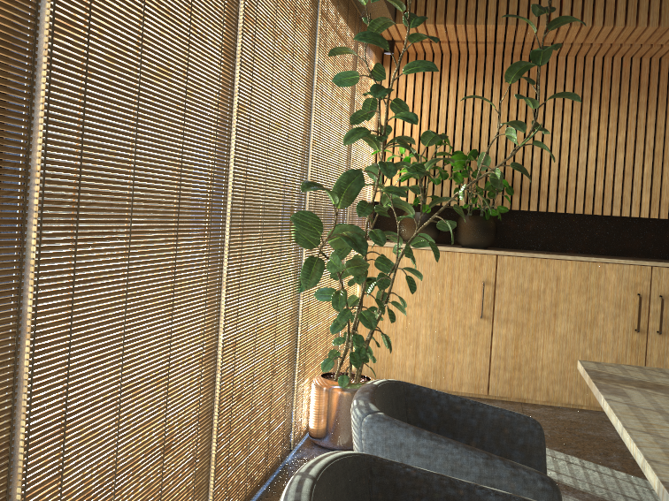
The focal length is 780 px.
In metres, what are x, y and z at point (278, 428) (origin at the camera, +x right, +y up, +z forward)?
(-0.32, -1.00, 4.45)

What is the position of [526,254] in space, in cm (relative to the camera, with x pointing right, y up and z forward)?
(162, -3, 666)

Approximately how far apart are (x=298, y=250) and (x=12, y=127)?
2927 mm

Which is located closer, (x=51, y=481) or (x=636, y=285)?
(x=51, y=481)

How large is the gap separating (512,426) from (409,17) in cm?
236

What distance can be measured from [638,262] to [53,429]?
551 cm

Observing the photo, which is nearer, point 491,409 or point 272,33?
point 491,409

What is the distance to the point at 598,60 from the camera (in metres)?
7.08

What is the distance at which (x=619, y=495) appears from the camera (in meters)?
4.58

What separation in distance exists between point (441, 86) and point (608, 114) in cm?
156

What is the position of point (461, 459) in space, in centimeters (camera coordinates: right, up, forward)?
(35, -58, 223)

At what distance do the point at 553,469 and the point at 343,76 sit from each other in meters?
2.77

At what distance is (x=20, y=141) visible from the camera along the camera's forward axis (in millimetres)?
1854

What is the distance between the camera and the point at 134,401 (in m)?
2.52

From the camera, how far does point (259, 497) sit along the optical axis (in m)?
4.13

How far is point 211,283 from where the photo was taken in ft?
10.4

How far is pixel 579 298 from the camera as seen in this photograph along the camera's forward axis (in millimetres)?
6608

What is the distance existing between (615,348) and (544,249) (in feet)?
4.05

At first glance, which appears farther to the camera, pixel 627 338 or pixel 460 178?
pixel 460 178

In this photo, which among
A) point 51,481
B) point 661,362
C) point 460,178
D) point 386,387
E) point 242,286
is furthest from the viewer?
point 460,178

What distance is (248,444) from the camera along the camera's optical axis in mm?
3886

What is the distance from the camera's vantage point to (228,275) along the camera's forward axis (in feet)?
11.0

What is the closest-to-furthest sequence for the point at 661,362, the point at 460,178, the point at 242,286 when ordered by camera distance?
1. the point at 242,286
2. the point at 661,362
3. the point at 460,178
